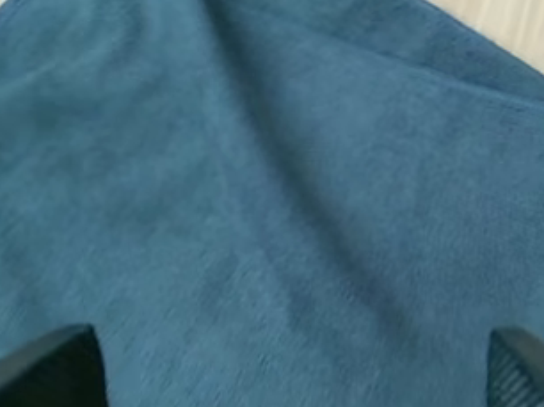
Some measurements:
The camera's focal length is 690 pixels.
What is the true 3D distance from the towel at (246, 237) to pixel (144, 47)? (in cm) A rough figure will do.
12 cm
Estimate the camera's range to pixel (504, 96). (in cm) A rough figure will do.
30 cm
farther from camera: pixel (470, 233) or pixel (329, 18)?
Pixel (329, 18)
